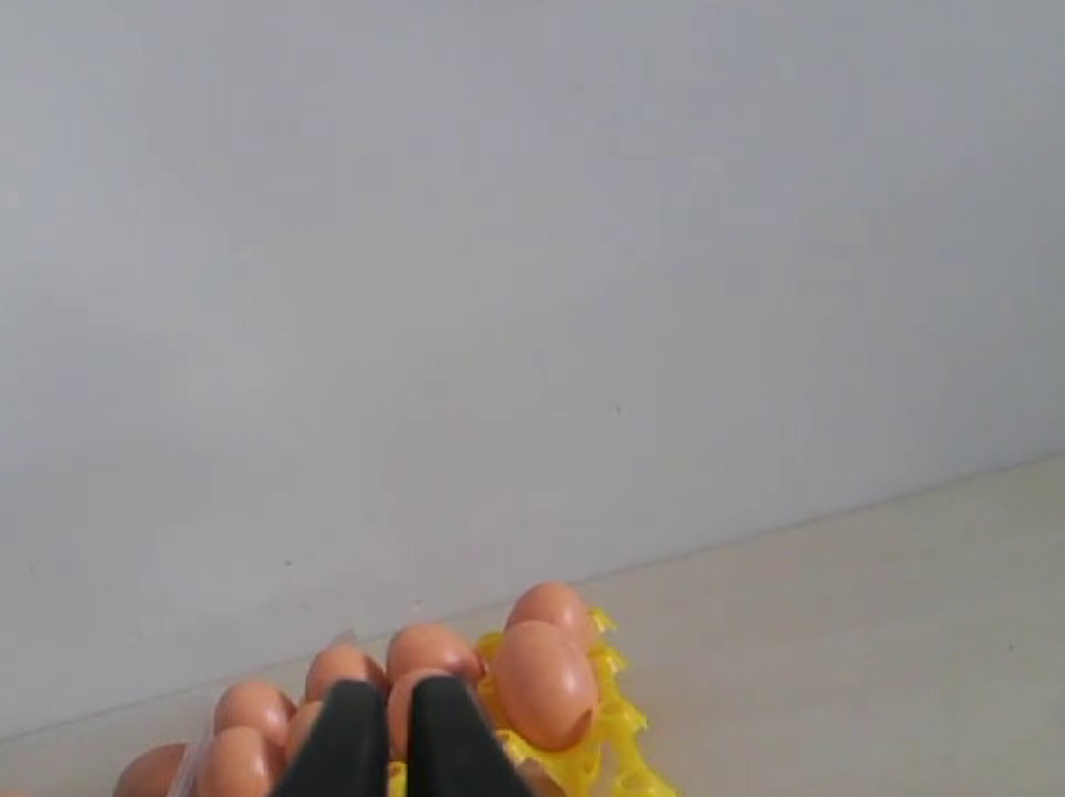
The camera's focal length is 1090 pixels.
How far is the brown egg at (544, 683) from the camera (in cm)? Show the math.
Physical size: about 5.6 cm
Endpoints: (515, 624), (575, 743)
Size in the image = sqrt((575 - 515)^2 + (743 - 624)^2) = 133 px
Depth = focal length * physical size / size in the image = 1090 * 5.6 / 133 = 45.9 cm
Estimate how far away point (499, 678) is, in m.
0.454
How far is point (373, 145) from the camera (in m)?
0.553
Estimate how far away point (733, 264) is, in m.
0.568
